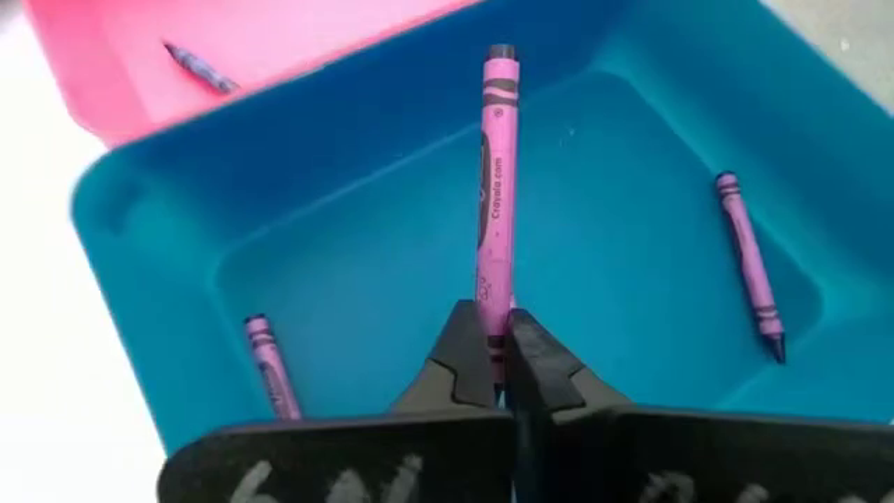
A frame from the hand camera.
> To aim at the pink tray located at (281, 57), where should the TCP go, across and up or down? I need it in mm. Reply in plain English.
In its own frame, the gripper should go toward the pink tray located at (281, 57) by 99 mm to the left and 69 mm up.
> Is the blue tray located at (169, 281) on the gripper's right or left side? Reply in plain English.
The blue tray located at (169, 281) lies to the gripper's left.
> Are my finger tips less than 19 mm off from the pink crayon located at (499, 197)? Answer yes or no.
No
